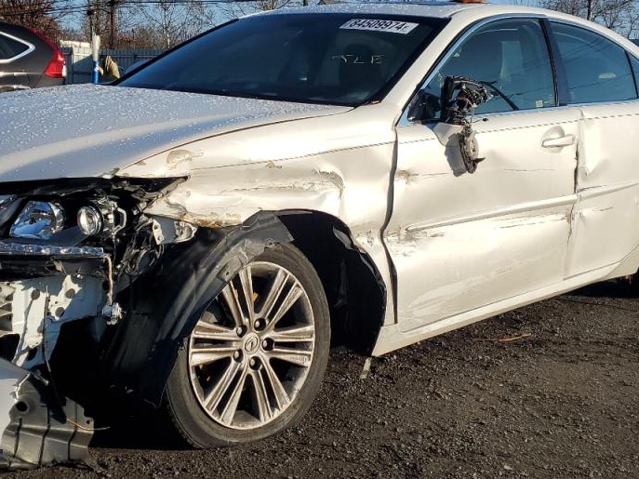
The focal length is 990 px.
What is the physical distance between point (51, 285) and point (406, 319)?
60.6 inches

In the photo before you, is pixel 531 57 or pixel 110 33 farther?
pixel 110 33

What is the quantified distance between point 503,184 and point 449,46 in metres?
0.65

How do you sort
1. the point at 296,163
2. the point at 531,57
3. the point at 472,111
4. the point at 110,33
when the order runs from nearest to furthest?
the point at 296,163
the point at 472,111
the point at 531,57
the point at 110,33

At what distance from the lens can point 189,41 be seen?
5.15 m

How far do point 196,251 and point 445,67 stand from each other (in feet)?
5.37

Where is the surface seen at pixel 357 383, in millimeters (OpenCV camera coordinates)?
(159, 607, 4225)

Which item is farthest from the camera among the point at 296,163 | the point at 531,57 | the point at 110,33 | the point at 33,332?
the point at 110,33

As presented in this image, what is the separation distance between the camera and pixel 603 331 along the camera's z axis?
5295mm

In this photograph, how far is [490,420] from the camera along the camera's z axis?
3914 millimetres

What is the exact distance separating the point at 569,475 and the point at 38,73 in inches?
330

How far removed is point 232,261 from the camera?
3.23m

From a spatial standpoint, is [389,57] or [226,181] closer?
[226,181]

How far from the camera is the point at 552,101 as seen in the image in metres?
4.87

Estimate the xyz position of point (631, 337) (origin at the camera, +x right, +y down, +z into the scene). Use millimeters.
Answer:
(1595, 498, 5217)

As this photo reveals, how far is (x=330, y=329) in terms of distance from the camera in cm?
377

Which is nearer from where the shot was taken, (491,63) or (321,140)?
(321,140)

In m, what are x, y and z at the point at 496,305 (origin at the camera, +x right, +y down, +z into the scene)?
(0.79, 0.29, 4.49)

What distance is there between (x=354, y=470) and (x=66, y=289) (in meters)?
1.15

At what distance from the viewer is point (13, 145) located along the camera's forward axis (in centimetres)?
317

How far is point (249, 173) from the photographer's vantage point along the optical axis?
3357mm

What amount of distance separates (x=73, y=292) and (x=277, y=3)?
40127mm

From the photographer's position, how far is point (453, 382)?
4.33 meters
